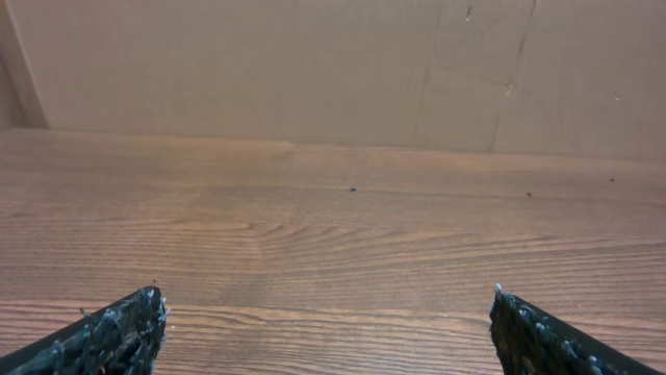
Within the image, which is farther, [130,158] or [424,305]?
[130,158]

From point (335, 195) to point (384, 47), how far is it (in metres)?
0.265

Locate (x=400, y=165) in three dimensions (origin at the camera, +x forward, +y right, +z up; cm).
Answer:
(56.5, 11.0, 3.9)

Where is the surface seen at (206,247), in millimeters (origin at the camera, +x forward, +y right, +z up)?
(363, -137, -64)

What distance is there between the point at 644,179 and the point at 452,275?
47.6cm

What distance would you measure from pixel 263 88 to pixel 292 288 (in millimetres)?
381

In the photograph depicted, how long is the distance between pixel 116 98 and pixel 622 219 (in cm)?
81.7

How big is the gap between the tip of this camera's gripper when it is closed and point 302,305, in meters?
0.223

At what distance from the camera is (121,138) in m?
0.594

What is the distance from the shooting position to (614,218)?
45.8 cm

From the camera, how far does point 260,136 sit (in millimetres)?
625

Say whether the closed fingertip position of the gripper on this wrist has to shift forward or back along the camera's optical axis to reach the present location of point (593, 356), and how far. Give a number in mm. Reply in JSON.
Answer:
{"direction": "back", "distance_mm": 34}

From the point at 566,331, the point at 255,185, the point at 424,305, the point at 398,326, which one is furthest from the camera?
the point at 255,185

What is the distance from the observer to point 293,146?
1.983ft

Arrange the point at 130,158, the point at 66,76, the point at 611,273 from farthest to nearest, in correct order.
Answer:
the point at 66,76 → the point at 130,158 → the point at 611,273

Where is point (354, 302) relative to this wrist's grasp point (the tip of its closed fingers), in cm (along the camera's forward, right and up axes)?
(21.6, 2.0, -7.2)

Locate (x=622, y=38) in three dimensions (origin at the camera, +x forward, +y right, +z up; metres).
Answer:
(0.545, 0.469, 0.244)

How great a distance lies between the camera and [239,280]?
326 mm

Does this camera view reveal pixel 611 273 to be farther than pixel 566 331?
Yes

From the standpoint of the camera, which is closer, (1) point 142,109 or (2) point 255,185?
(2) point 255,185

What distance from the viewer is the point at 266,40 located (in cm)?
54.5

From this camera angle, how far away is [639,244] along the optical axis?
412mm

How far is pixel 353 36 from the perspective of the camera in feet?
1.783

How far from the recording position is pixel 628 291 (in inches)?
13.46

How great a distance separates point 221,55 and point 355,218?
35.8cm

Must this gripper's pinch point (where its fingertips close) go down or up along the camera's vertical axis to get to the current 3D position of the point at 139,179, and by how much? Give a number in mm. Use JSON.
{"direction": "up", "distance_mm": 46}

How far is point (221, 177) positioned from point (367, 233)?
236 millimetres
